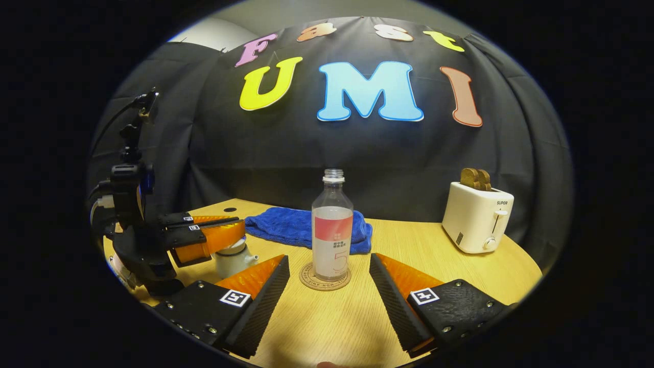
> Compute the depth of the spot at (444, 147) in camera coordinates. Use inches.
It's 15 inches away.
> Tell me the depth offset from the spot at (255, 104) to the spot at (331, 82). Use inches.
Roughly -4 inches.
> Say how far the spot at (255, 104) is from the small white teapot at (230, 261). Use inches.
approx 27 inches
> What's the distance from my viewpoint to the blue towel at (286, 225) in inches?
Approximately 15 inches.
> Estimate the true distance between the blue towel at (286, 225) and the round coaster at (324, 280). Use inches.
Straight line: 8 inches.
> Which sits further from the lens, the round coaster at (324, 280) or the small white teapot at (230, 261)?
The round coaster, it's more distant.
